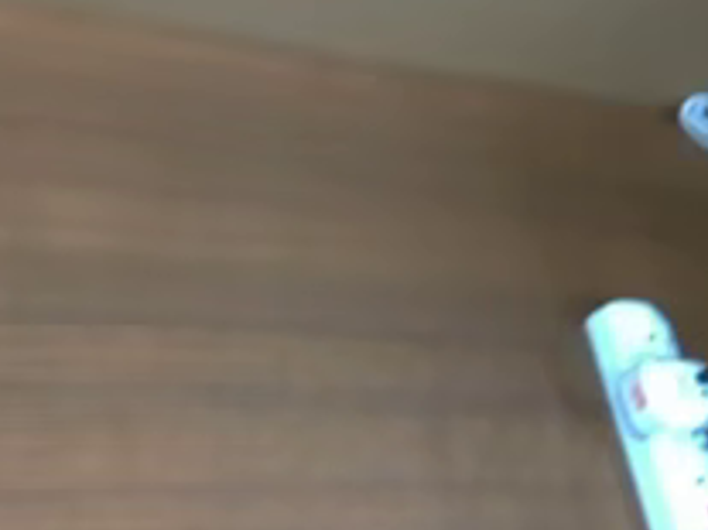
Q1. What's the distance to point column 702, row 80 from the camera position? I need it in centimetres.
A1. That's 97.3 cm.

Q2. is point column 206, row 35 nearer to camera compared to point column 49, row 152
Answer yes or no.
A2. No.

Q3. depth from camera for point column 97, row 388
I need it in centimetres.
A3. Approximately 60.8 cm.

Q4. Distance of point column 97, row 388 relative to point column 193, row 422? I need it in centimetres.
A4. roughly 5.8 cm

